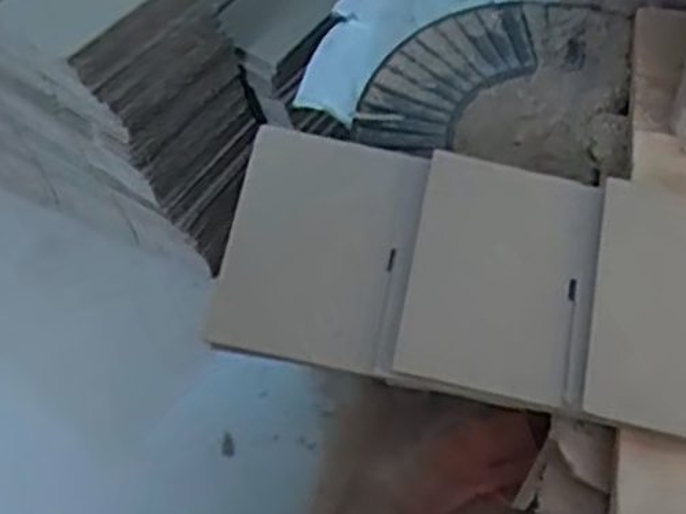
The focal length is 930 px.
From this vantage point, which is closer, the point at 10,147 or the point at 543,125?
the point at 543,125

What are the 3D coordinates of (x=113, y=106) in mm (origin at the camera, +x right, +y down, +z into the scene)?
(-179, -117, 730)

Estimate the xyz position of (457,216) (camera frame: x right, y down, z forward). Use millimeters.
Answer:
(63, -22, 515)

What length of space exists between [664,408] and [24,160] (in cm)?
66.8

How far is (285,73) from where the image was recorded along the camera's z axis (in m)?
0.831

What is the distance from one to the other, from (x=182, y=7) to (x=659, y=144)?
38.8 cm

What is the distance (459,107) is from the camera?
59.5cm

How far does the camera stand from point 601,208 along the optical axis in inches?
20.33

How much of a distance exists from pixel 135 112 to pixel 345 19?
18.7 cm

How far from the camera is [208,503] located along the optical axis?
805mm

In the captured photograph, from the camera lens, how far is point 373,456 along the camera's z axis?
1.917 ft

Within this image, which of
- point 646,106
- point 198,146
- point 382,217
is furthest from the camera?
point 198,146

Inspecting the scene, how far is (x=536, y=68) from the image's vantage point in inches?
24.14

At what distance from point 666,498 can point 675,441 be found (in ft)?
0.093

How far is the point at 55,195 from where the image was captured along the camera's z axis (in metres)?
0.919

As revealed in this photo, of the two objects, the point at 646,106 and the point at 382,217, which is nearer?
the point at 382,217

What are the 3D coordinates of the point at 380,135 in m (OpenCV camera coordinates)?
(0.023, -0.076, 0.582)

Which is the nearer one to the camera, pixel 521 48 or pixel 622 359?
pixel 622 359

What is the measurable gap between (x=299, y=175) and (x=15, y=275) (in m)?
0.481

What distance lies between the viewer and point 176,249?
0.872 metres

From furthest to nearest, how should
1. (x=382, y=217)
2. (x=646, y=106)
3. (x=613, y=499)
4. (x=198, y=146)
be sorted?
(x=198, y=146), (x=646, y=106), (x=382, y=217), (x=613, y=499)

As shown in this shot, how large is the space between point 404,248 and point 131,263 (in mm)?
444

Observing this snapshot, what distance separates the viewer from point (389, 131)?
58.5 cm
